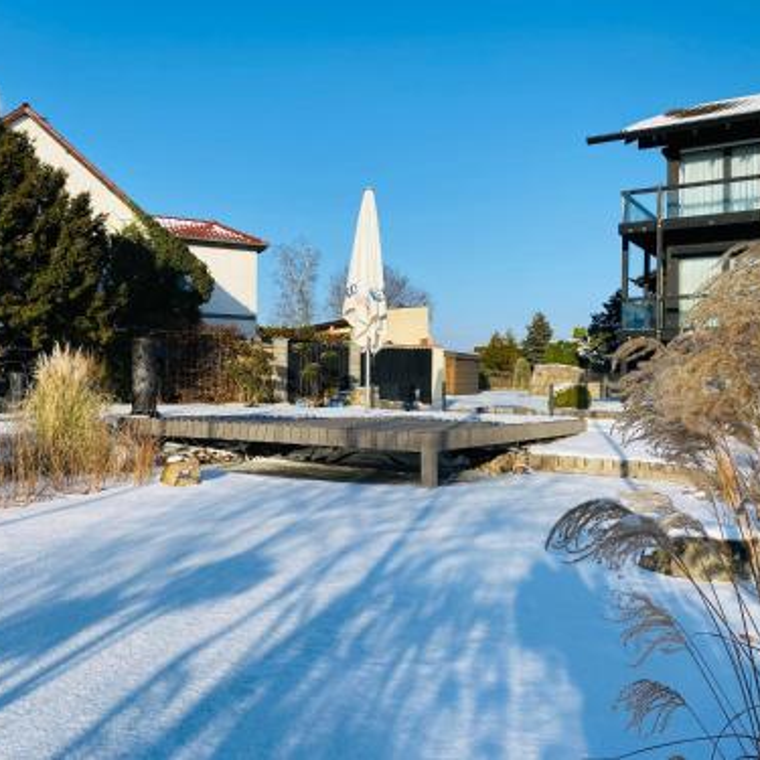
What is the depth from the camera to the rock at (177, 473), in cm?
649.6
